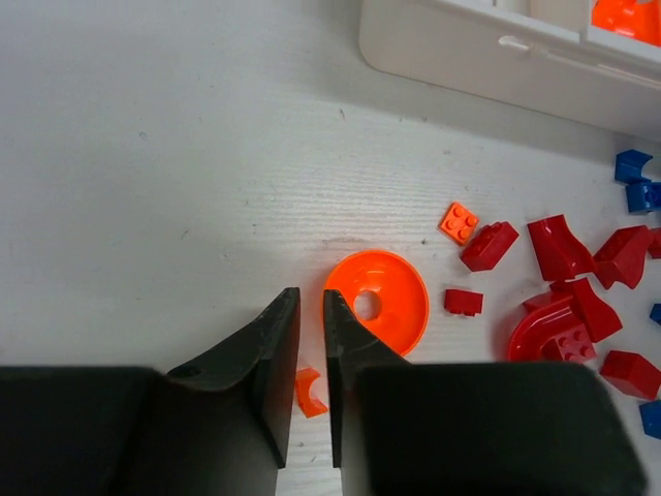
Operator: How far back from the lens is pixel [286, 205]? Roughly is fine. Reply in plain English.
Robot: It's roughly 182mm from the lens.
Operator: Looking at this photo, what's the depth of the spot @ [398, 295]? Roughly is fine. Reply in plain English.
Robot: Close to 182mm.
Operator: Which of these is closer to the viewer: pixel [88, 426] or pixel [522, 259]? Reply in plain English.
Robot: That's pixel [88, 426].
Operator: Can you tell how much farther the camera is from pixel [508, 321] than from pixel [272, 472]? Roughly is fine. Reply in plain English.
Robot: The gap is 121mm.
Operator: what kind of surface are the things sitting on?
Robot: they're on a plain, light grey or white flat surface.
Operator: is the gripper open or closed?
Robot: slightly open
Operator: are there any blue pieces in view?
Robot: yes, over on the right
